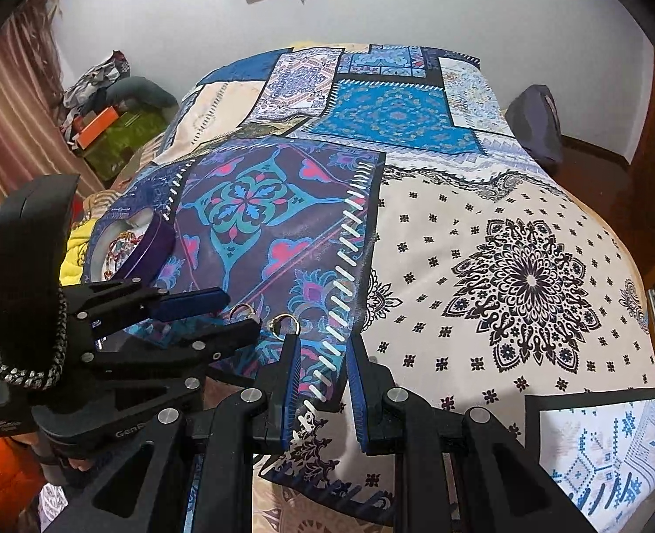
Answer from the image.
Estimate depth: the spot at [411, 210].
0.180 metres
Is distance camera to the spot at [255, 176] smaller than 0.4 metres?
yes
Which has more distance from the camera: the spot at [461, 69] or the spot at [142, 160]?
the spot at [142, 160]
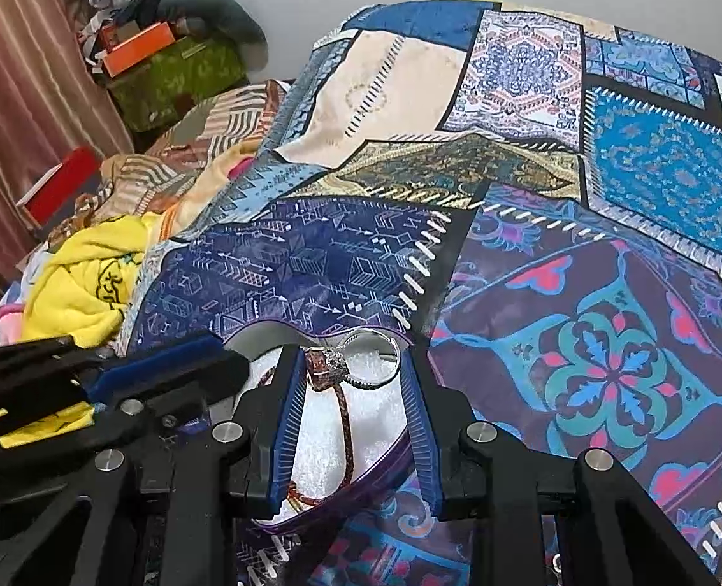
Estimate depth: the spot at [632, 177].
0.314 metres
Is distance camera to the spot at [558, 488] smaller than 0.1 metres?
yes
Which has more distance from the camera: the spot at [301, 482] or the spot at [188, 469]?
the spot at [301, 482]
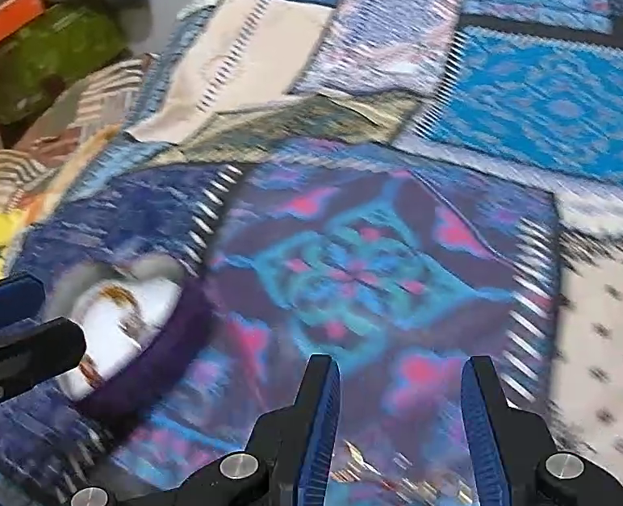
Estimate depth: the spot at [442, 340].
0.225 metres
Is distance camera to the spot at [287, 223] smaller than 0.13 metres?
no
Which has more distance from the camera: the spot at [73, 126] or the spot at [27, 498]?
the spot at [73, 126]
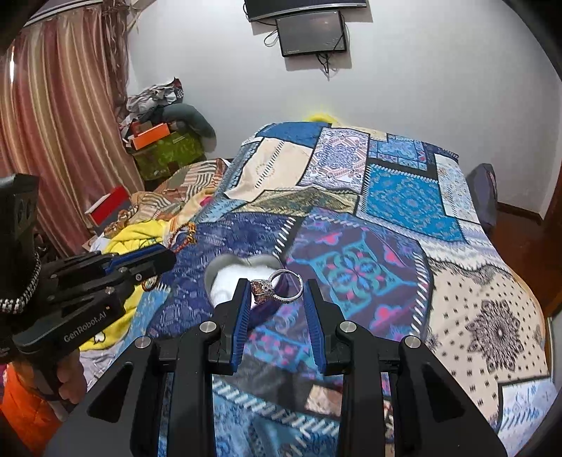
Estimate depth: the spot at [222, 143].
1.664 metres
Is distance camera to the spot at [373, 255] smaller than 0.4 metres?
yes
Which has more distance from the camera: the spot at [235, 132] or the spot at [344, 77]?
the spot at [235, 132]
